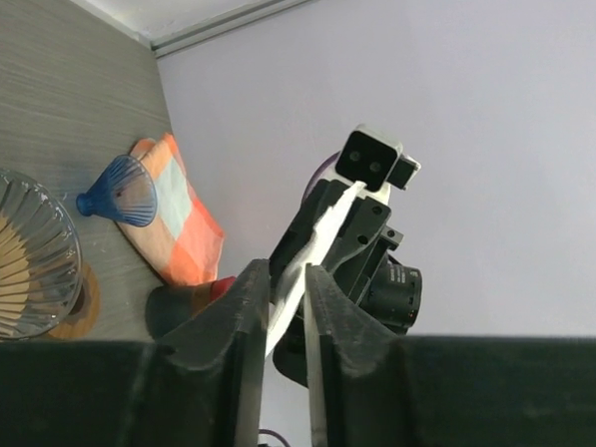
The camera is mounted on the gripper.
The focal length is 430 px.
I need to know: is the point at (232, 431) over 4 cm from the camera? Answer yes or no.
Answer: yes
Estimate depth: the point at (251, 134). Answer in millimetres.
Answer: approximately 876 mm
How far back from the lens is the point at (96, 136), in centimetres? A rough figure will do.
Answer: approximately 62 cm
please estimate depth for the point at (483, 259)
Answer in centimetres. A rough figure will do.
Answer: approximately 80 cm
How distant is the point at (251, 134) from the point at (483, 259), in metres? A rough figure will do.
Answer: approximately 0.51 m
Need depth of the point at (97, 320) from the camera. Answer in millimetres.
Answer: approximately 540 mm
